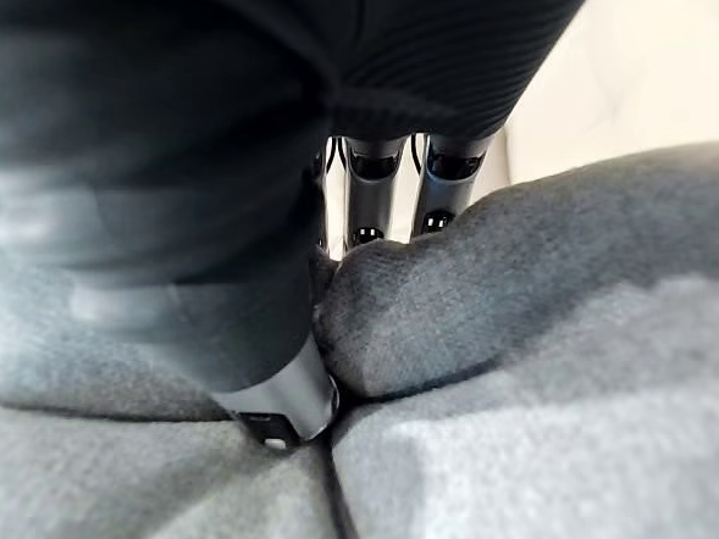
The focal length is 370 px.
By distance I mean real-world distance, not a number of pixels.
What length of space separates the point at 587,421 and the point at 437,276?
0.120 ft

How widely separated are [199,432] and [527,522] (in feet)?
0.202

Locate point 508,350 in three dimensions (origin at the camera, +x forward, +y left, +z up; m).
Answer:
(0.076, -0.030, -0.017)

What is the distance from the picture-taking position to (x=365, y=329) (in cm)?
8.6

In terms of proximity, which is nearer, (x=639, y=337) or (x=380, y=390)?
(x=639, y=337)

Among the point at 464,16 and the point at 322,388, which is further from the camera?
the point at 322,388

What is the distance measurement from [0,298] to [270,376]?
0.155 ft

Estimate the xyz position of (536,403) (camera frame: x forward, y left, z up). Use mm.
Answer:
(67, -32, -24)

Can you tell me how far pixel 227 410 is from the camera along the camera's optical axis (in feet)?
0.244

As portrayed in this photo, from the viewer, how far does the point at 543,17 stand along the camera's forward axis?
0.064m

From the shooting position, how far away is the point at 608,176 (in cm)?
7.6

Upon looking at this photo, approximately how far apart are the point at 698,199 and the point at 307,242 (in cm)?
6.9

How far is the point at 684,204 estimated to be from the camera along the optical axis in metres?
0.069

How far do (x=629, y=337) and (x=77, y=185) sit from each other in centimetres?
8.6

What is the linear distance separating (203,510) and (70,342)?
39mm

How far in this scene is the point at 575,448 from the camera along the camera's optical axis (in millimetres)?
60

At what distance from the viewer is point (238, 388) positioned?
70 millimetres

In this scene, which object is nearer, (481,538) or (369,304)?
(481,538)

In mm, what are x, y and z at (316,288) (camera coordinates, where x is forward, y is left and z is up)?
(93, 11, -5)

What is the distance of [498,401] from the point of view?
7.1 cm

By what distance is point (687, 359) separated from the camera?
59 mm
